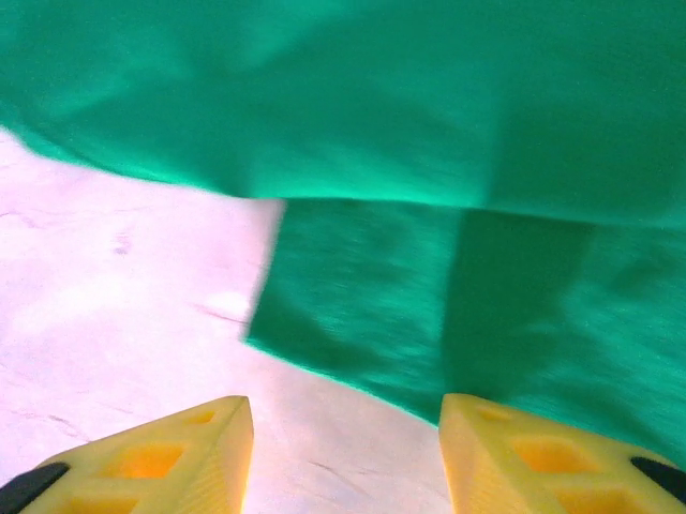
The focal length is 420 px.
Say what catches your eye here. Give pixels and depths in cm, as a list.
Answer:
- green t-shirt (429, 311): 9.4 cm

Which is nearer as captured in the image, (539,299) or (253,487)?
(539,299)

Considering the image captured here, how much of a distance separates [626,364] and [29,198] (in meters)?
0.172

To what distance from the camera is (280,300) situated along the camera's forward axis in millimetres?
104

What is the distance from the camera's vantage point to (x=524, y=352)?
0.280ft

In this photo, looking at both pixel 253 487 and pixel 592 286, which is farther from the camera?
pixel 253 487

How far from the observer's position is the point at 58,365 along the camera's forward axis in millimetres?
141

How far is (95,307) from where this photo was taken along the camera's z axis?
0.132 m

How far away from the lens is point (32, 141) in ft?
0.397

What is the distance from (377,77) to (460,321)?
5.5cm

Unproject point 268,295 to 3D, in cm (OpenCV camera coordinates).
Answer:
(-1.7, 0.9, 10.5)

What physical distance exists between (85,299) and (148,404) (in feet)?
0.128

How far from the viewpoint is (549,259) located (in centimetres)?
8.2

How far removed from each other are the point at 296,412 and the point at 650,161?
0.096 metres

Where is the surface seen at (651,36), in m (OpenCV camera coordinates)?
(0.054, -0.038, 0.072)

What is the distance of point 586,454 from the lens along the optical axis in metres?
0.064

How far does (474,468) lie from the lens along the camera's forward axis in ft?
0.236

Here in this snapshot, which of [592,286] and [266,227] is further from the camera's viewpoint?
[266,227]
